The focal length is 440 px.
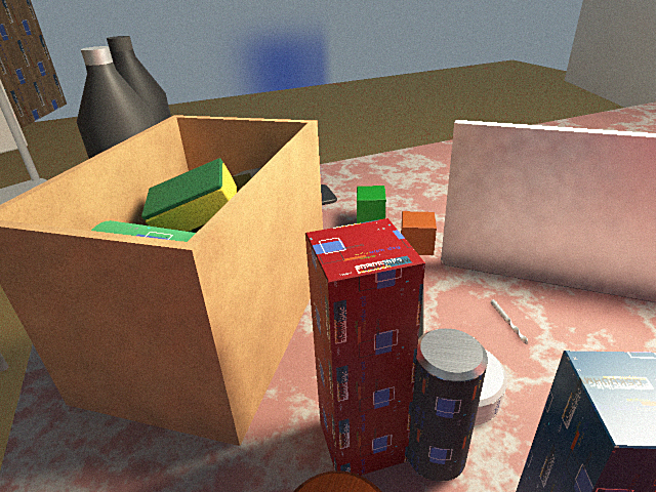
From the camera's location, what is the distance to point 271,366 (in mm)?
474

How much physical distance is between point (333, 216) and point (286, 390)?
0.387m

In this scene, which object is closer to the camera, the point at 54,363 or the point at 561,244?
the point at 54,363

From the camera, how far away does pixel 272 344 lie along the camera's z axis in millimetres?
470

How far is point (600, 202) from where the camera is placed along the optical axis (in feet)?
1.670

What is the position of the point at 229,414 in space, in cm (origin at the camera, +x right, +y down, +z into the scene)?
(-8.8, 15.0, 39.1)

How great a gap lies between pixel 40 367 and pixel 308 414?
0.322 m

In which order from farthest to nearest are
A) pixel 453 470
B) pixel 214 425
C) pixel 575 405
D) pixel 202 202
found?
1. pixel 202 202
2. pixel 214 425
3. pixel 453 470
4. pixel 575 405

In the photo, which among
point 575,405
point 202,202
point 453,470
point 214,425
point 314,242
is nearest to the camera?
point 575,405

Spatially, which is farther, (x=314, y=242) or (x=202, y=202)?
(x=202, y=202)

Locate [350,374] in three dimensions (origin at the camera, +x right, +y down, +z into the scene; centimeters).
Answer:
(1.6, 9.2, 31.4)

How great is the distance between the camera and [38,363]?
1.691 feet

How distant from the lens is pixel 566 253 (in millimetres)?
564

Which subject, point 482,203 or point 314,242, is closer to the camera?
point 314,242

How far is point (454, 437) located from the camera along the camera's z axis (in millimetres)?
341

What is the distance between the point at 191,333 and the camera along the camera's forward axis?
345 millimetres

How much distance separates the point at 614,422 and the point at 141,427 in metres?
0.406

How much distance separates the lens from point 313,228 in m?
0.574

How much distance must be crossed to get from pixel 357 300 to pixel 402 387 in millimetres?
102

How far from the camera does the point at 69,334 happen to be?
0.391 meters

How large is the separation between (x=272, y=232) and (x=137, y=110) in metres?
0.250

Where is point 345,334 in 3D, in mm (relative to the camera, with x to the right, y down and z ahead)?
(12, 59, 292)

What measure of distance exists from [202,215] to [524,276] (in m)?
0.435
